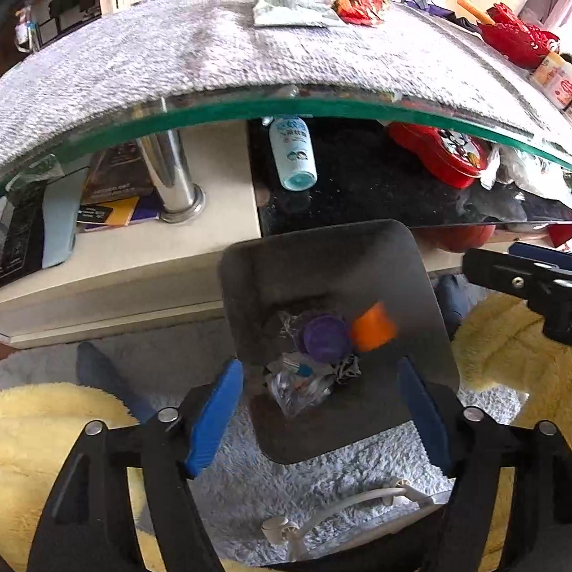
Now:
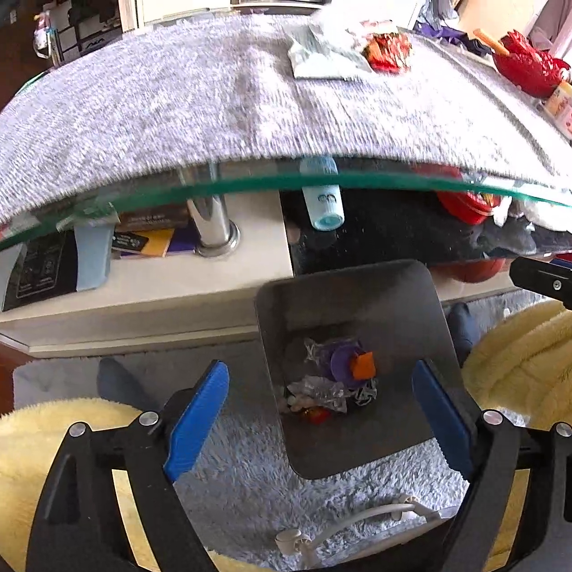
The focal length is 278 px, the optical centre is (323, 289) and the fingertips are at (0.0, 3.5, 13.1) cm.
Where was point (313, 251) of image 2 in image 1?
[284, 214]
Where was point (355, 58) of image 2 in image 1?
[323, 9]
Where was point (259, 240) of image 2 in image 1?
[226, 203]
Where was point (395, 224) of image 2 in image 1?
[374, 186]
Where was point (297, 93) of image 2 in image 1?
[254, 38]
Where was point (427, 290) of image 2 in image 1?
[411, 255]
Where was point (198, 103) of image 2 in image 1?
[152, 55]
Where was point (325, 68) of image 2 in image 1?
[287, 17]
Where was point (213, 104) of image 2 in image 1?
[166, 54]
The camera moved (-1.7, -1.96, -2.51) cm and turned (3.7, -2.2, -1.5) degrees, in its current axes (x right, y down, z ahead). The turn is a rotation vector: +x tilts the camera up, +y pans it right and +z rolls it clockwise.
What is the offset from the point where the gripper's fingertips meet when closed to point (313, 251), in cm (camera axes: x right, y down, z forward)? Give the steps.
Same point in image 1: (284, 214)
Lens distortion: too large to triangulate
Depth ~ 30.8 cm
Right of the camera = (x - centre x) * depth / focal length = (313 - 323) * 30.8 / 278 = -1.1 cm
Down from the camera = (y - centre y) * depth / focal length = (251 - 289) * 30.8 / 278 = -4.2 cm
Offset = (right, down, depth) - fingertips = (-1.1, -4.2, 30.8) - (0.0, 3.5, 13.1) = (-1.1, -7.7, 17.7) cm
Between the fingers? no
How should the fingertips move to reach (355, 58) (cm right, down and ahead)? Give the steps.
Same point in image 1: (323, 9)
Lens distortion: too large to triangulate
Depth ~ 17.9 cm
Right of the camera ~ 2.8 cm
Down from the camera ~ -20.3 cm
Offset = (right, down, depth) - fingertips = (2.8, -20.3, 17.9) - (0.0, 3.5, 13.1) = (2.8, -23.8, 4.8) cm
Between the fingers? no
